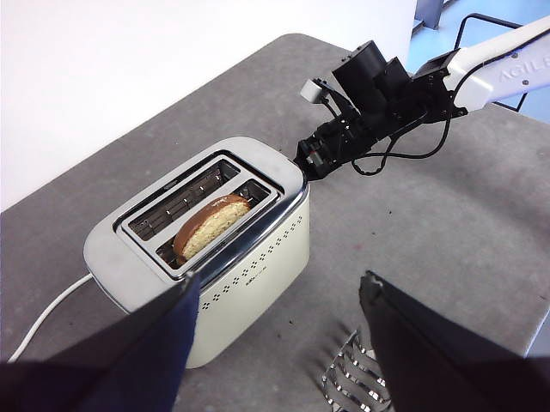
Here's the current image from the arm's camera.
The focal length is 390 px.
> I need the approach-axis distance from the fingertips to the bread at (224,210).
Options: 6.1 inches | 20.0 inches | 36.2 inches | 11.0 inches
11.0 inches
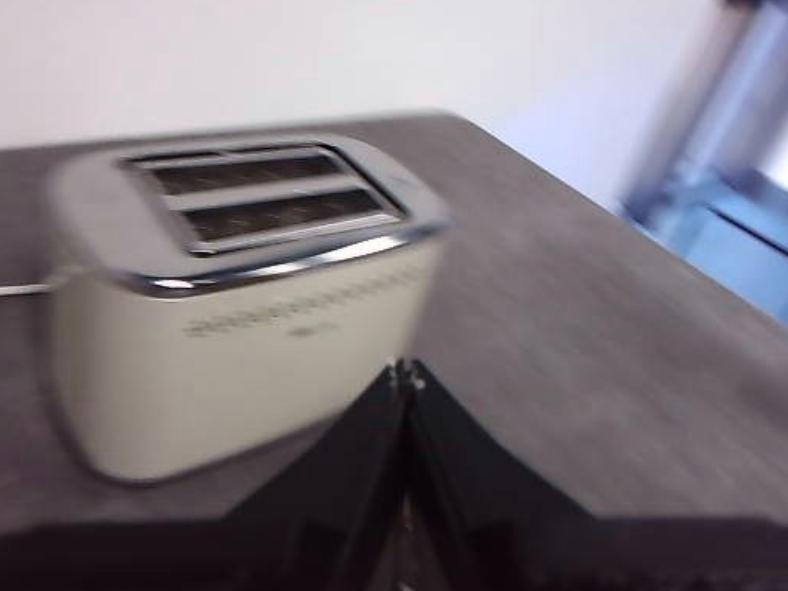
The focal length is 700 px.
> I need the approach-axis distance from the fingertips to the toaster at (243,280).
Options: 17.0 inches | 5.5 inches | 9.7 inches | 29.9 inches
9.7 inches
